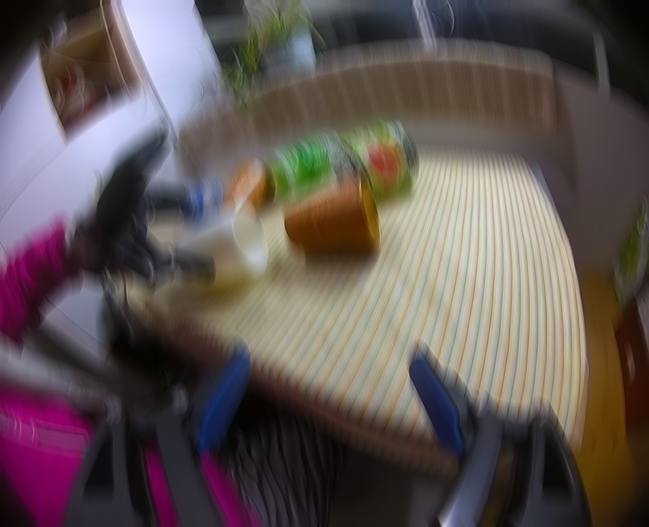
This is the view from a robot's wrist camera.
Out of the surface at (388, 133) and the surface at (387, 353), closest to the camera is the surface at (387, 353).
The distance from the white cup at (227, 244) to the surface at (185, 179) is 646 millimeters.
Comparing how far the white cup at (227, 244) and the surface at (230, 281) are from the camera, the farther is the surface at (230, 281).
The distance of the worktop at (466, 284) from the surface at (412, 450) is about 149 millimeters.
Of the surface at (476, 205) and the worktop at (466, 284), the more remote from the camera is the surface at (476, 205).
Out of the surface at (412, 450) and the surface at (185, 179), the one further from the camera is the surface at (185, 179).
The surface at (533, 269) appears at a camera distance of 181 millimeters.
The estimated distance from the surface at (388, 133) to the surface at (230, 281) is 270 millimeters.
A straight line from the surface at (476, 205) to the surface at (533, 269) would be 115 millimeters long.
